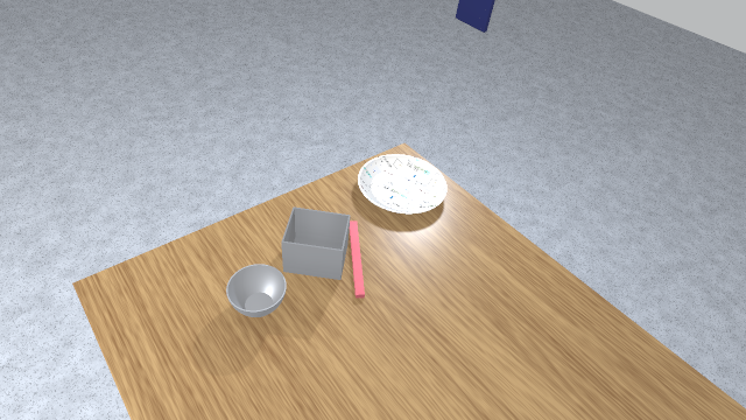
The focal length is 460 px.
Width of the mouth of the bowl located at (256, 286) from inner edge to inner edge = 86 mm
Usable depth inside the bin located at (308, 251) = 74 mm
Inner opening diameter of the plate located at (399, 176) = 177 mm
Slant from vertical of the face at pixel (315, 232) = 0 degrees
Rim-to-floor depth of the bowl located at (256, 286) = 46 mm
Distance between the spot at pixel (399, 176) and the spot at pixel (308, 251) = 327 mm
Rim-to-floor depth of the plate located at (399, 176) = 19 mm
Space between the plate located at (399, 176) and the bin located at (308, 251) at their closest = 99 mm
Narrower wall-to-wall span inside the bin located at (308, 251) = 77 mm
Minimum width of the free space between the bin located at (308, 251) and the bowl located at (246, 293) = 30 mm
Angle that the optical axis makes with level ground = 44 degrees
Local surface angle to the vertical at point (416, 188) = 90 degrees
